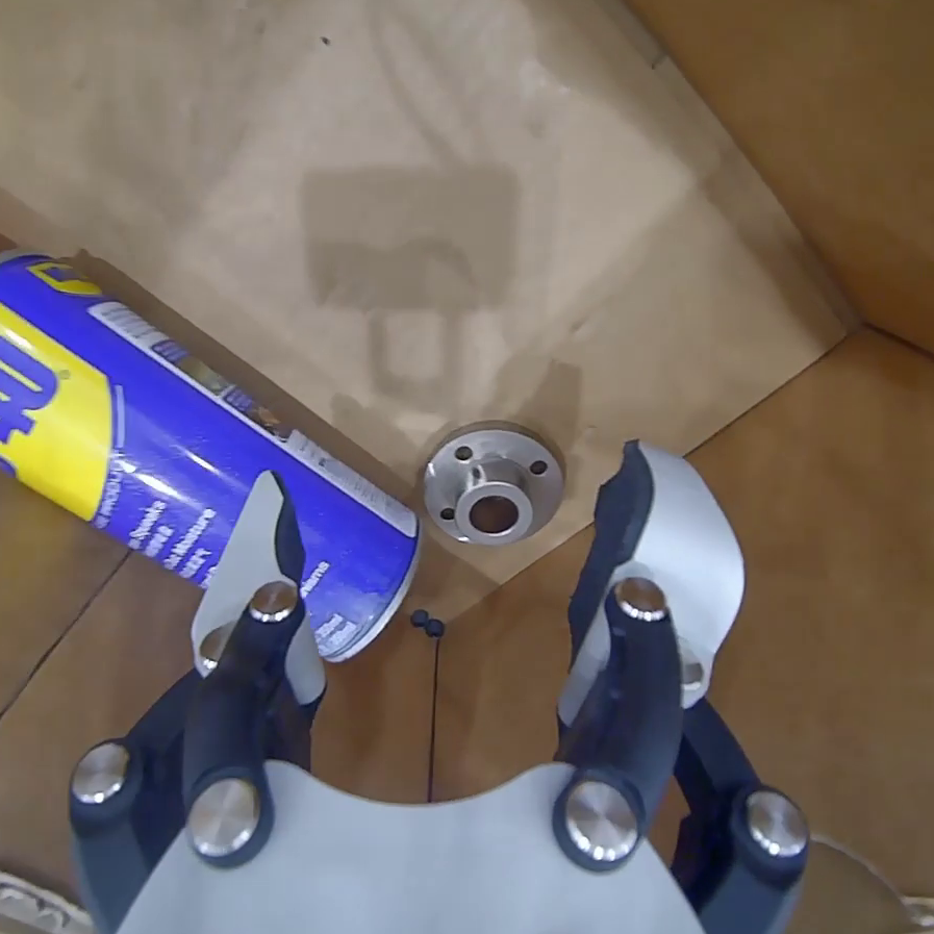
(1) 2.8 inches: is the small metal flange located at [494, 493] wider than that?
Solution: No.
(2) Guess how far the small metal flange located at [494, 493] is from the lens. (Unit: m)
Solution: About 0.186 metres.
